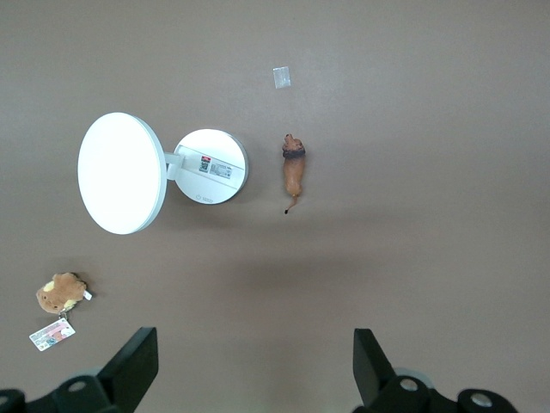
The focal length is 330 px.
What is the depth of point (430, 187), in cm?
53.5
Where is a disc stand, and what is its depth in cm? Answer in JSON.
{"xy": [211, 165], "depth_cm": 52.5}
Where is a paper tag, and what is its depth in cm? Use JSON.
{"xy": [52, 333], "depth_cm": 62.6}
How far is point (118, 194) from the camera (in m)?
0.33
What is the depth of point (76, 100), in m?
0.54
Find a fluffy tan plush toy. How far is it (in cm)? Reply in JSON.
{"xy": [59, 292], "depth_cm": 58.3}
